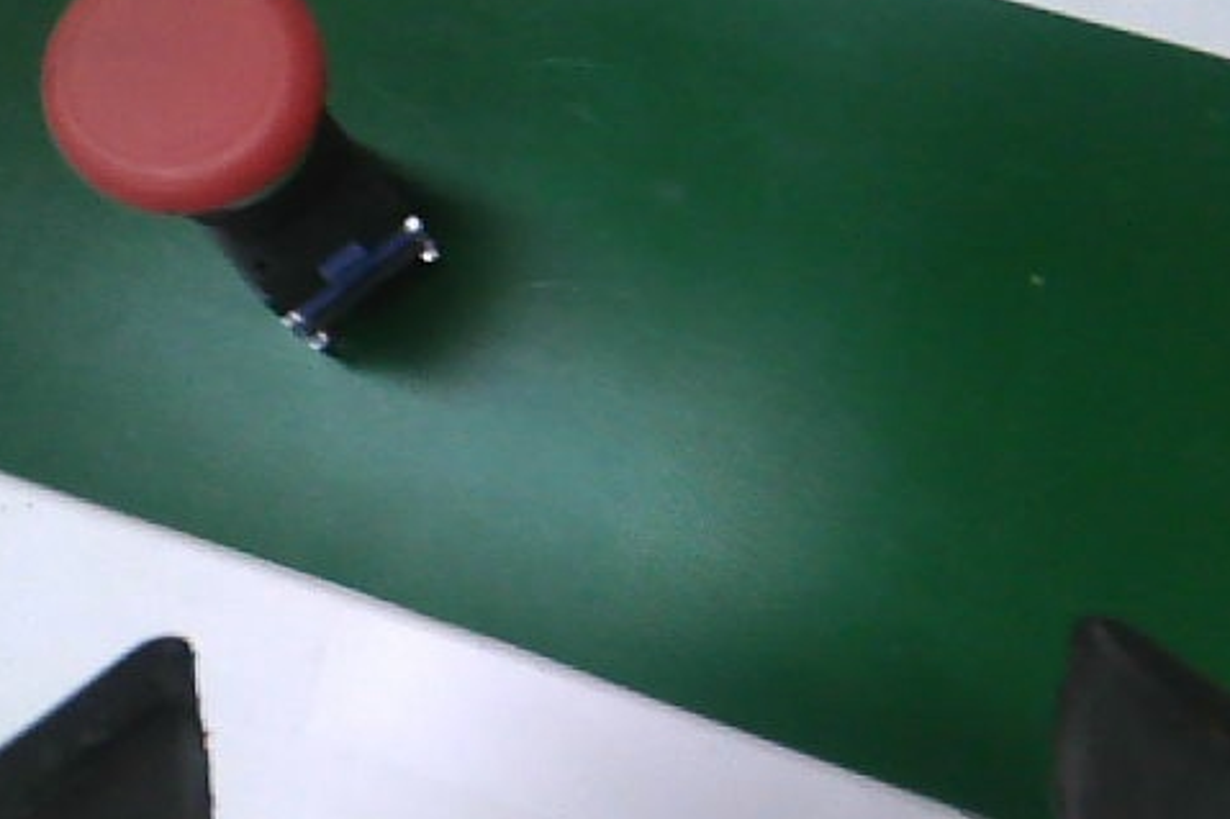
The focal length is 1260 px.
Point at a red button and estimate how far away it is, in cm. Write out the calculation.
Location: (186, 62)
Endpoints: (44, 79), (324, 79)
Span in the image = 324 - 44 = 280 px
Real span: about 3.6 cm
Depth = focal length * real span / span in the image = 1260 * 3.6 / 280 = 16.2 cm
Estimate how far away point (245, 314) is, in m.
0.24
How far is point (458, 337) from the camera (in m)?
0.24
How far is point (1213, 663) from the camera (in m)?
0.22
